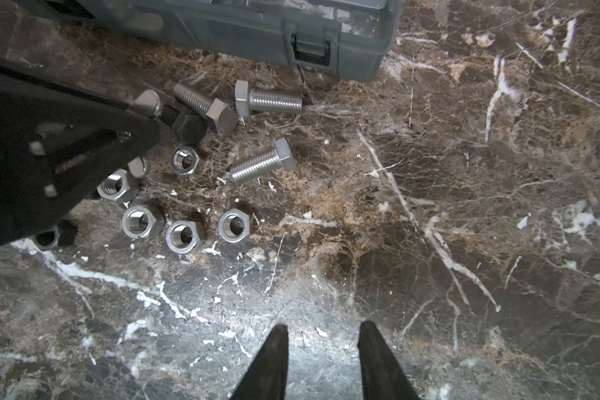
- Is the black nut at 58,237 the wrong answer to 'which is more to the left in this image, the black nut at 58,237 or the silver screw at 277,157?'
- No
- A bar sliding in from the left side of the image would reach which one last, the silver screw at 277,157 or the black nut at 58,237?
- The silver screw
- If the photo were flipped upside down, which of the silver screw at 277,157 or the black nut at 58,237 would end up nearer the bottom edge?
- The silver screw
